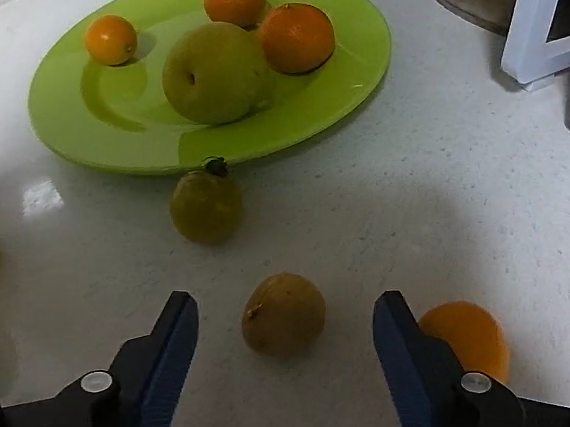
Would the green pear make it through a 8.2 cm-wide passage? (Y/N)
Y
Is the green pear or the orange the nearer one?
orange
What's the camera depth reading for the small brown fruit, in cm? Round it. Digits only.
13
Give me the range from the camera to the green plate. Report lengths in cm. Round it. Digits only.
21
